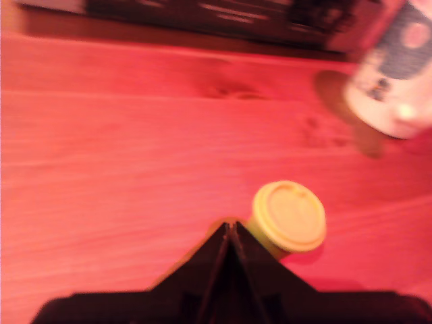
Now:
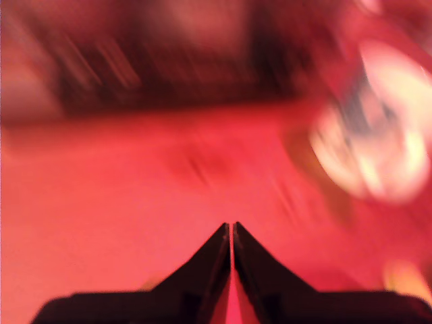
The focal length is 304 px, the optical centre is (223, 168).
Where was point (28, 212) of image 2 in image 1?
[31, 82]
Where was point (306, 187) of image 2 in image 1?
[329, 116]
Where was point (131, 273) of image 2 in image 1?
[137, 154]
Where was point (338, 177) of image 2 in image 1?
[365, 110]
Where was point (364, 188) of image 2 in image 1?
[393, 120]
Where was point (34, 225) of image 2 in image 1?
[36, 94]
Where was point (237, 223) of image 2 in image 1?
on the gripper
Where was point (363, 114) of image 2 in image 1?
[400, 29]
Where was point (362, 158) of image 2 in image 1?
[394, 82]
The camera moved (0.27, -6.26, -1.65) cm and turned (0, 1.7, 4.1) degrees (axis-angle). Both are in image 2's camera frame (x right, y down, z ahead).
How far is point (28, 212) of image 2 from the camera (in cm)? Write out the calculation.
Same point in image 1: (31, 82)
Lens distortion: small
Corrected for the turn = (31, 82) rotated by (0, -1.7, -4.1) degrees = (12, 95)
Shift in y = 95 - 212 = -117 px
Pixels from centre = 95 - 168 = -73 px
Depth = (focal length * move down - pixels from centre * move ahead) / shift = (304 * (-6.26) - (-73) * (-1.65)) / (-117) = (-1903.04 - 120.45) / (-117) = -2023.49 / (-117) = 17.3 cm
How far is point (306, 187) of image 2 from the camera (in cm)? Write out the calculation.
Same point in image 1: (329, 116)
Lens distortion: small
Corrected for the turn = (329, 116) rotated by (0, -1.7, -4.1) degrees = (315, 109)
Shift in y = 109 - 187 = -78 px
Pixels from centre = 109 - 168 = -59 px
Depth = (focal length * move down - pixels from centre * move ahead) / shift = (304 * (-6.26) - (-59) * (-1.65)) / (-78) = (-1903.04 - 97.35) / (-78) = -2000.39 / (-78) = 25.6 cm
